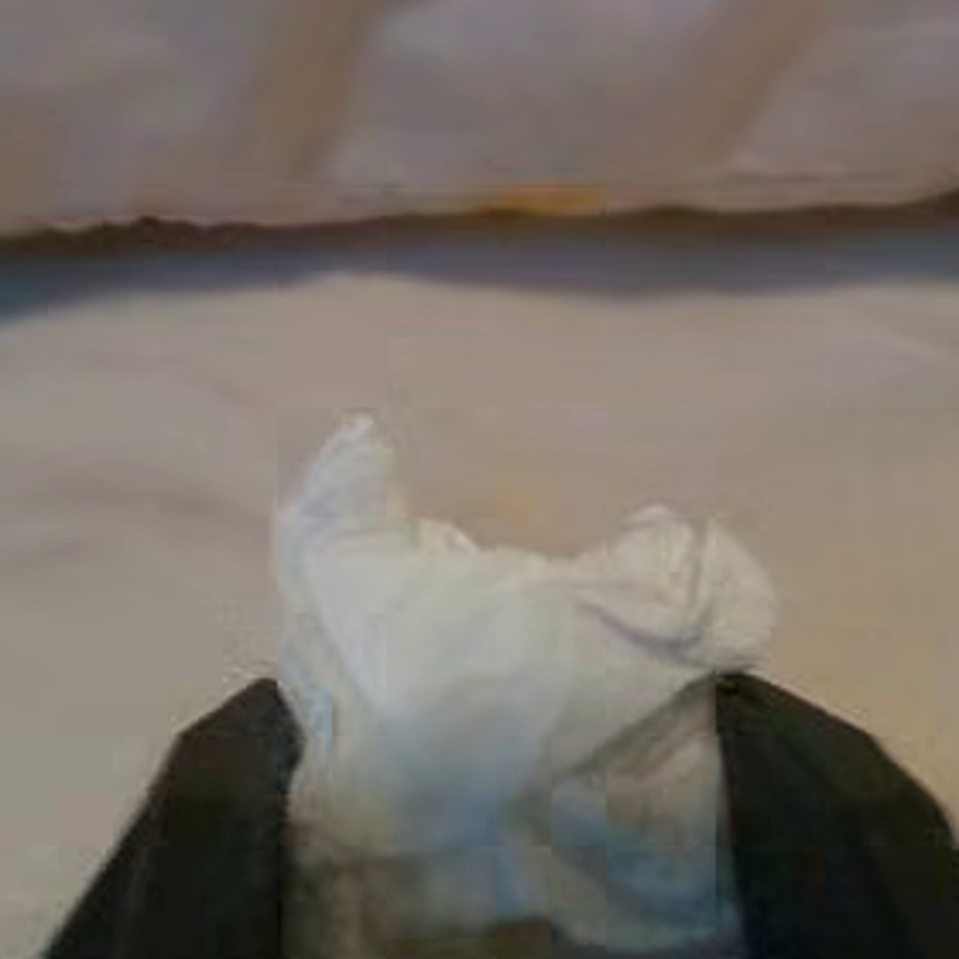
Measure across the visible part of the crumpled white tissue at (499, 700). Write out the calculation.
Real size ≈ 2.9 cm
Opposite edges: (290, 707), (711, 694)
Apparent size = √((711 - 290)² + (707 - 694)²) = 421 px
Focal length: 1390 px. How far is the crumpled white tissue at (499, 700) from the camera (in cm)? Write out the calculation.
Distance from the camera = focal length · real size / apparent size = 1390 · 2.9 / 421 = 9.6 cm
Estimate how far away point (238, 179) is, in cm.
14.7
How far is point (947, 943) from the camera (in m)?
0.075
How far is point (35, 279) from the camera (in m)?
0.164
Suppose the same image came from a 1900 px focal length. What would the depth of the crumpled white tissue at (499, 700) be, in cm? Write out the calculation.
Distance from the camera = focal length · real size / apparent size = 1900 · 2.9 / 421 = 13.1 cm
